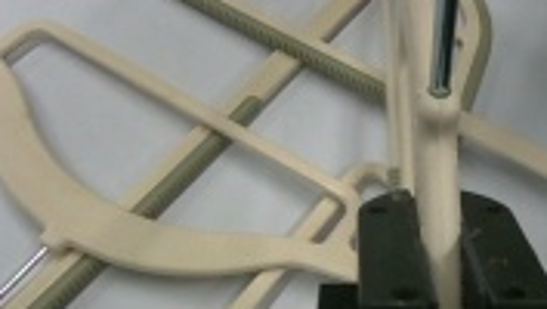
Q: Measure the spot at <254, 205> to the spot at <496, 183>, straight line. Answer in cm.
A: 9.5
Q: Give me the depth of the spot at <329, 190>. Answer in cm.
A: 24.6
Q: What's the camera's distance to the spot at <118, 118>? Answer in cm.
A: 26.2
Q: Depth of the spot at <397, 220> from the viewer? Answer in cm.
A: 10.0
